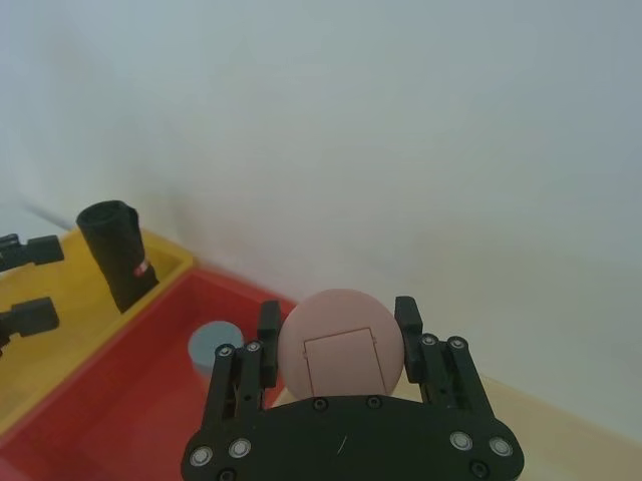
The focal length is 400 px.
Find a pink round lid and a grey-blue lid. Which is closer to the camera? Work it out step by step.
Pink round lid: pixel (339, 340), depth ≈ 13.9 cm
Grey-blue lid: pixel (217, 333), depth ≈ 36.7 cm
Comparison: 13.9 < 36.7
Answer: pink round lid
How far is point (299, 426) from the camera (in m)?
0.106
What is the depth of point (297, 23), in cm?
25.7
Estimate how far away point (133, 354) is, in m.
0.400
